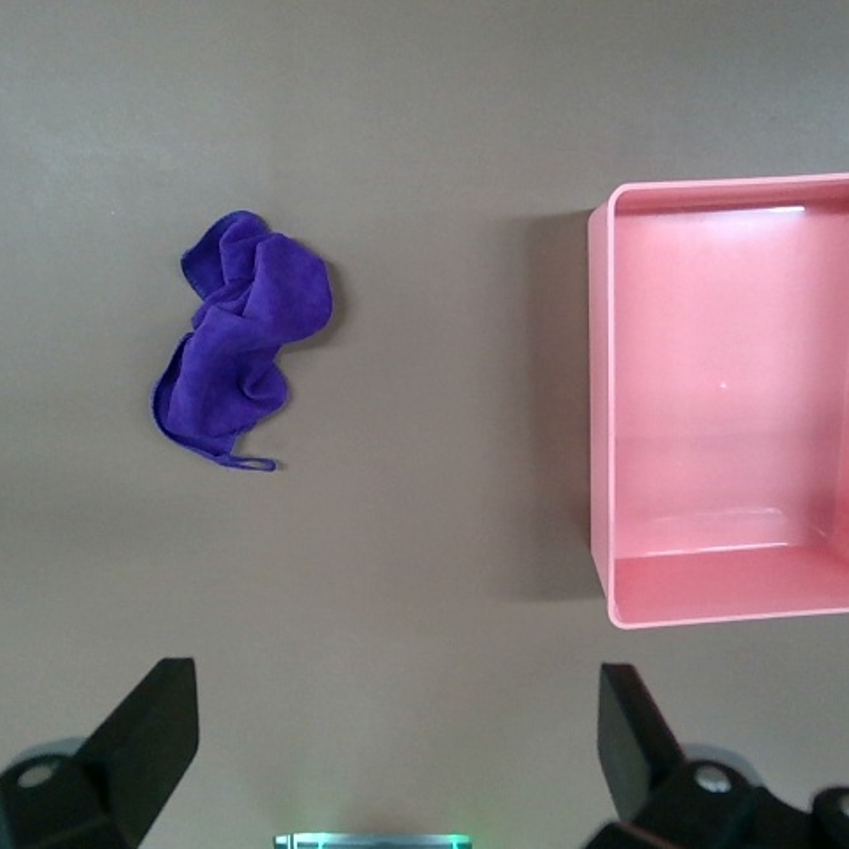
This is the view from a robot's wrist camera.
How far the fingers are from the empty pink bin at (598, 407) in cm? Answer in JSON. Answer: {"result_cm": 39.4}
